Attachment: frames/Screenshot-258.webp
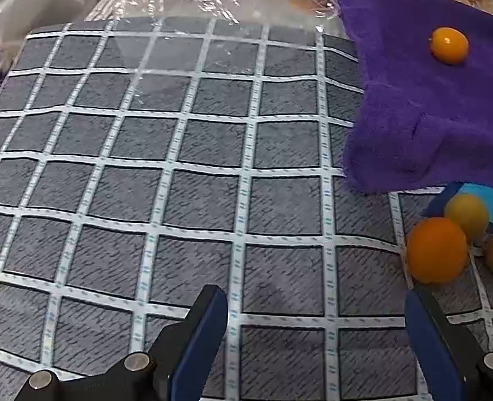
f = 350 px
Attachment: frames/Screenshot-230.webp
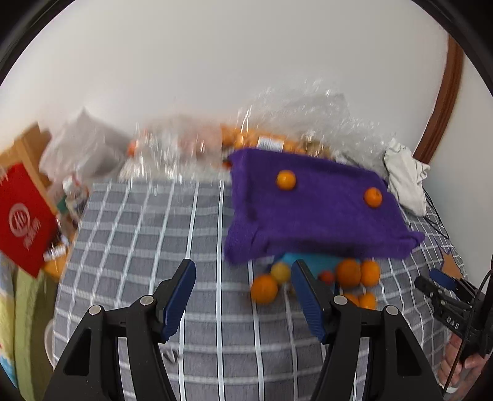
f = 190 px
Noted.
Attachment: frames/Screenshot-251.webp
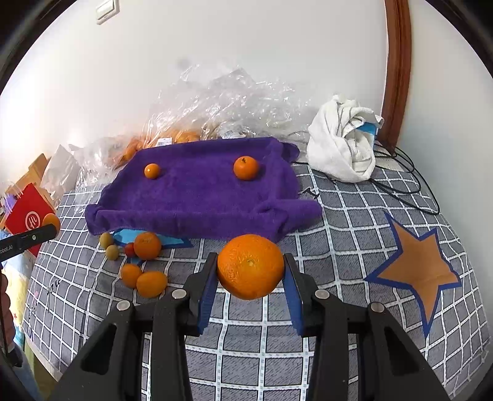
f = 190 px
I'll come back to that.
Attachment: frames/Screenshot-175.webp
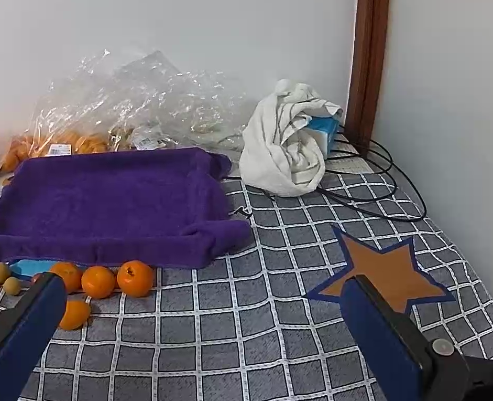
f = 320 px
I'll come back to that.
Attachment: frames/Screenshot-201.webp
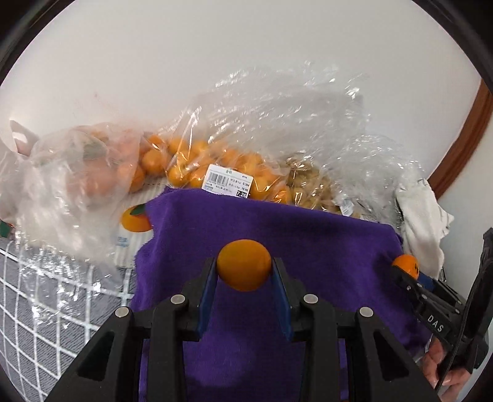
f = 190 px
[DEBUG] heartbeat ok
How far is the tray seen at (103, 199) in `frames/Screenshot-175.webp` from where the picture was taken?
471 mm.
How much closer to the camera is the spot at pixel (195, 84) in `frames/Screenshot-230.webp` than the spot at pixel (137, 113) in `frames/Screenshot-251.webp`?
84 mm.
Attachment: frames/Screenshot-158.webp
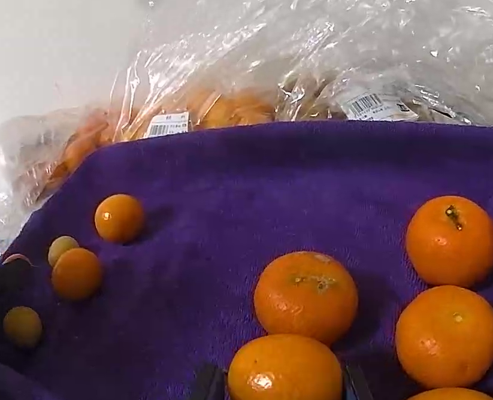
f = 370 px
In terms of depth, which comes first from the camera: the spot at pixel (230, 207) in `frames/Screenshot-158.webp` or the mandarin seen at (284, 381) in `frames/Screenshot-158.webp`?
The mandarin seen at (284, 381) in `frames/Screenshot-158.webp`.
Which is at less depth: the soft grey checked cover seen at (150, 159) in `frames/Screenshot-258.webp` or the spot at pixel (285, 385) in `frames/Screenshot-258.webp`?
The spot at pixel (285, 385) in `frames/Screenshot-258.webp`.
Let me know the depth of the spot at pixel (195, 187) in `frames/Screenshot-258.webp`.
184 mm.
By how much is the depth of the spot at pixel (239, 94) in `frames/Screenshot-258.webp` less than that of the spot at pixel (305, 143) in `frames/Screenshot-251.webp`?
174 mm.
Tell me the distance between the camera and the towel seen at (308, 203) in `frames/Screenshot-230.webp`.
324 mm.
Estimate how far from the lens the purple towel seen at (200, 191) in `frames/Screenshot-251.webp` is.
319 mm.
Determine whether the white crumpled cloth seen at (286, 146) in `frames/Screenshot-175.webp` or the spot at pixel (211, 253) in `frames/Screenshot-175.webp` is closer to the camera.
The spot at pixel (211, 253) in `frames/Screenshot-175.webp`.
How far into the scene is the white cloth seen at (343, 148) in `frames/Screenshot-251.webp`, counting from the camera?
272 mm.
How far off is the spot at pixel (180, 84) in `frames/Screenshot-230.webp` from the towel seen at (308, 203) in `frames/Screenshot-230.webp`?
410 mm.
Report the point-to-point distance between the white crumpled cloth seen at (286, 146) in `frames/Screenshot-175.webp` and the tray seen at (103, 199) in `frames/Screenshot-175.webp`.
302 mm.
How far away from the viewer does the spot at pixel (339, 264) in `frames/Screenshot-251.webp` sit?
202 mm.
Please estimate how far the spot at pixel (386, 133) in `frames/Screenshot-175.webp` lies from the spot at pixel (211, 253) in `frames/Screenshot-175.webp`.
487 mm.
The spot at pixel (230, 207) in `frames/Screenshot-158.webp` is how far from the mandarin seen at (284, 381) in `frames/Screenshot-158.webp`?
155 mm.
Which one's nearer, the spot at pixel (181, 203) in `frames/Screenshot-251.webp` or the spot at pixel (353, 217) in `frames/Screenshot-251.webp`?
The spot at pixel (353, 217) in `frames/Screenshot-251.webp`.
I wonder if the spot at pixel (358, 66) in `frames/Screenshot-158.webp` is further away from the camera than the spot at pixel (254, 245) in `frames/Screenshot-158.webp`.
Yep.
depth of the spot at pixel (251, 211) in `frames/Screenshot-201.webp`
201 mm.
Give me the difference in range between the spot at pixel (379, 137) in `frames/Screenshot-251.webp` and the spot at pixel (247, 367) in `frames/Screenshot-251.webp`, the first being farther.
323 mm.
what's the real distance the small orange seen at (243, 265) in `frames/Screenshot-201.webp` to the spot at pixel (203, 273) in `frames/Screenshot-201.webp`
25 mm.
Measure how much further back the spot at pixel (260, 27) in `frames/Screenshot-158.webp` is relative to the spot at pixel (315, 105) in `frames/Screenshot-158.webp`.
54 mm.
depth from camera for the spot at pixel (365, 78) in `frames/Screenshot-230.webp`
339 mm.
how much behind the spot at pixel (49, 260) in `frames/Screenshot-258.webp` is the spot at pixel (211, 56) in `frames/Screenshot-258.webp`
83 mm.
